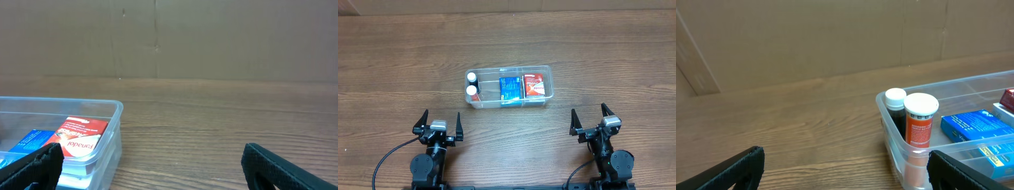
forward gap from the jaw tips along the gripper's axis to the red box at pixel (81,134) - 157 millimetres
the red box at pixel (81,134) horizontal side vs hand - left
